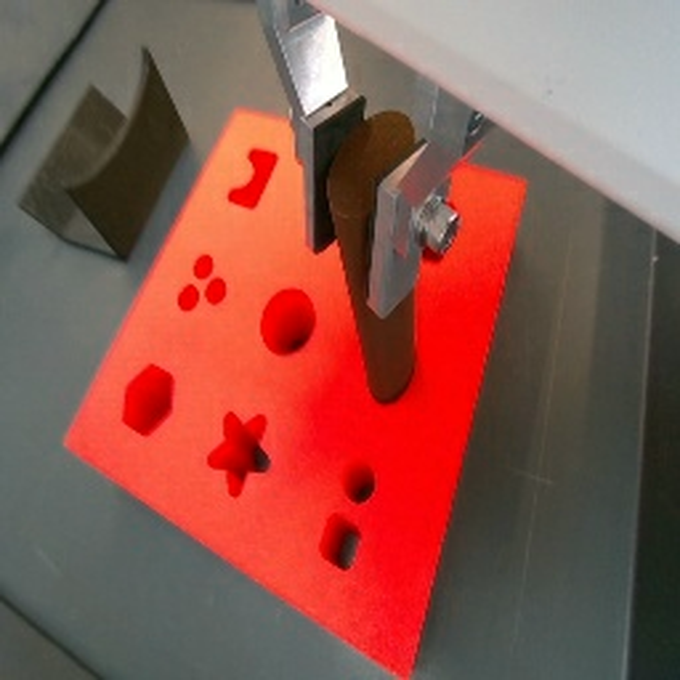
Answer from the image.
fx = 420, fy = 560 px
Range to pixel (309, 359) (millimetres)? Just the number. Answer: 250
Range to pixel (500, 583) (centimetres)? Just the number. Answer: 23.5
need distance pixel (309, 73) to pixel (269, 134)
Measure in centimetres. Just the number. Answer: 21.5
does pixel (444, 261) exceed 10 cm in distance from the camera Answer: yes
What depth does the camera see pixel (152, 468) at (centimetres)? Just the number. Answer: 24.5
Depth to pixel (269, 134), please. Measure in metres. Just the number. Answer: 0.319
